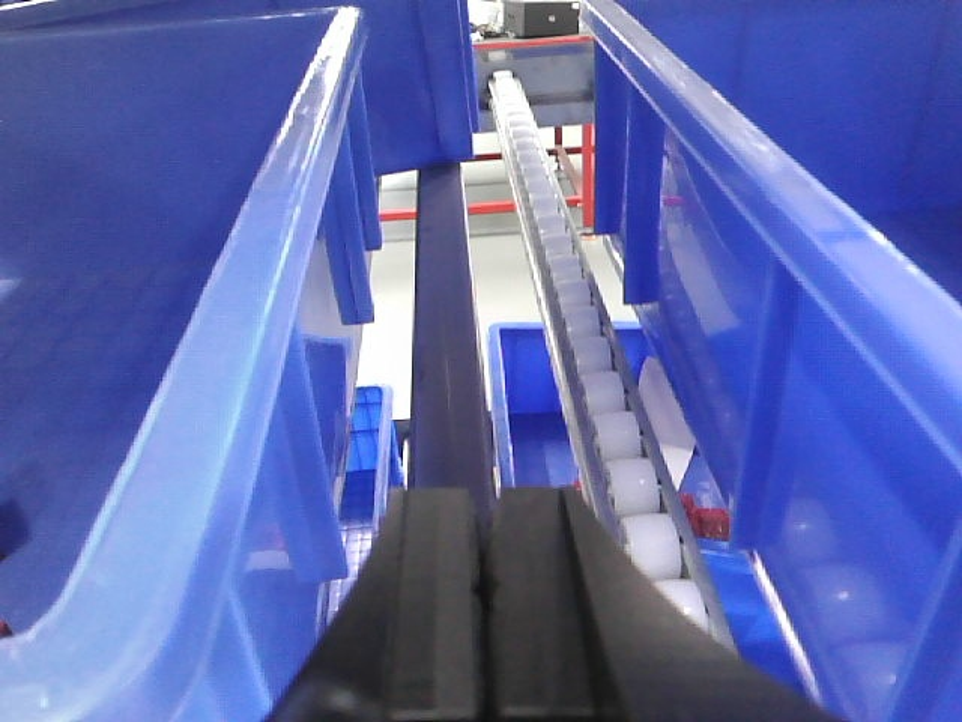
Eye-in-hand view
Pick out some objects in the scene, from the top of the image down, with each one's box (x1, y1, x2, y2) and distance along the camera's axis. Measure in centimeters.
1. blue plastic bin: [585, 0, 962, 722]; 22.3 cm
2. blue plastic bin: [0, 0, 478, 174]; 59.8 cm
3. blue plastic bin: [0, 9, 370, 720]; 54.3 cm
4. roller track: [489, 72, 732, 645]; 36.5 cm

